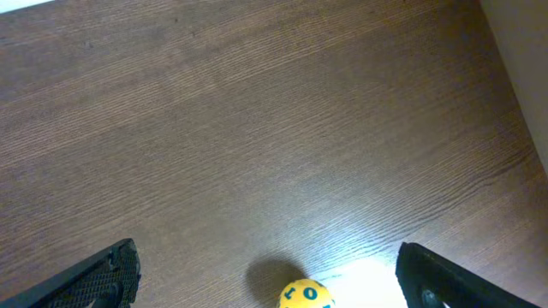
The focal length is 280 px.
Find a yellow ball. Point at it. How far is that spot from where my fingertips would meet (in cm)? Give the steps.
Where the fingertips would meet: pixel (270, 255), depth ~ 9.5 cm
Yellow ball: pixel (305, 294), depth ~ 28.4 cm
Forward = object depth - fingertip depth = 28.4 - 9.5 = 18.9 cm
Right of the fingertips ~ 3.5 cm
Down from the fingertips ~ 11.1 cm
Distance = sqrt(forward**2 + right**2 + down**2) = sqrt(18.9**2 + 3.5**2 + 11.1**2) = 22.2 cm
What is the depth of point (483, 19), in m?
0.433
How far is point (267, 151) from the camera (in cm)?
33.9
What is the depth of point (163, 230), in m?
0.306
